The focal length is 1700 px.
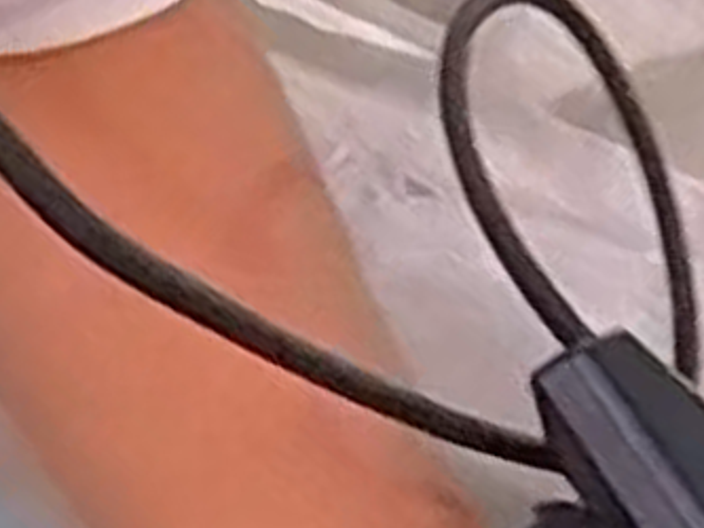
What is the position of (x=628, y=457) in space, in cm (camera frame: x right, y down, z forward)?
(3.7, 2.6, 22.9)

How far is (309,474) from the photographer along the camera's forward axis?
250 millimetres

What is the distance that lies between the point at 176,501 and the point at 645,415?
2.91 inches

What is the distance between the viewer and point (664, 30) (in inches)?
22.42

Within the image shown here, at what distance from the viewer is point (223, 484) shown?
255mm

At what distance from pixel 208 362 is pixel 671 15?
0.349 meters

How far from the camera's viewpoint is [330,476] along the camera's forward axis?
25.0 centimetres

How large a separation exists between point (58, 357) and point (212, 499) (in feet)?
0.134

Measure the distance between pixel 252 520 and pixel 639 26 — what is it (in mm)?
356

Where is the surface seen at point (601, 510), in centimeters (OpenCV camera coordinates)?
(3.3, 3.3, 22.6)

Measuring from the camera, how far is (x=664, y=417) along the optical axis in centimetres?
23.3

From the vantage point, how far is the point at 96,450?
0.273 meters

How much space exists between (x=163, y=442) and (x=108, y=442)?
1.4 centimetres

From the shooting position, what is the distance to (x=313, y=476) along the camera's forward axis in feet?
0.821

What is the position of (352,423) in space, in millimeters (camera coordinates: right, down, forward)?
(0, 24, 256)

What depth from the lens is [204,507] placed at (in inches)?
10.09

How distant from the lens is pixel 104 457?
0.891 feet
